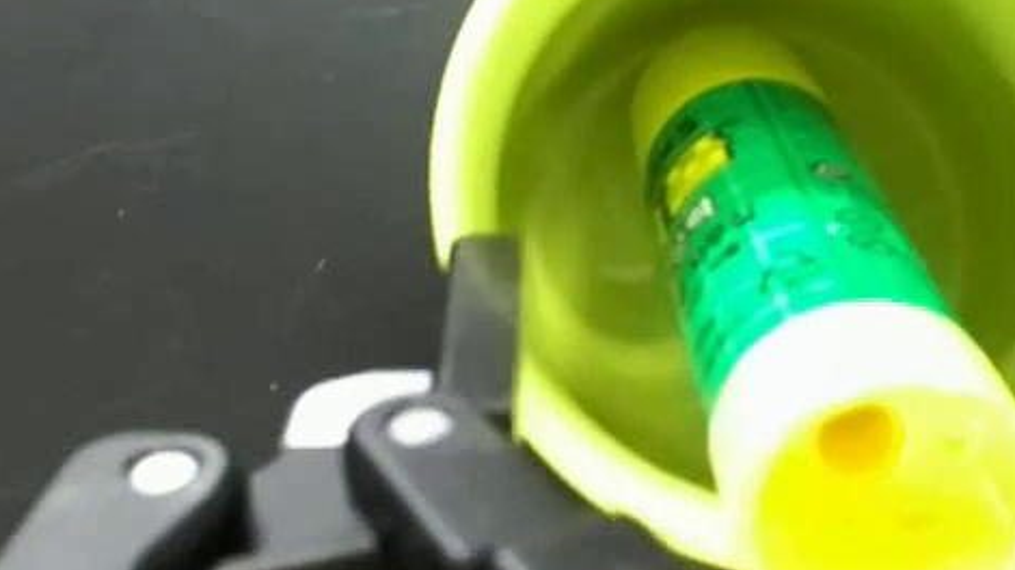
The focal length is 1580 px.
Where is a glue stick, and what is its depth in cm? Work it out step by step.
Location: (877, 465)
Edge pixels: (695, 366), (947, 307)
Apparent span = sqrt((947 - 695)^2 + (366 - 307)^2) = 259 px
Real span: about 2.7 cm
Depth = focal length * real span / apparent span = 1580 * 2.7 / 259 = 16.5 cm
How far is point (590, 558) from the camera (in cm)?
9.8
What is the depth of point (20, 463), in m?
0.268
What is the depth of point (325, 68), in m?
0.274
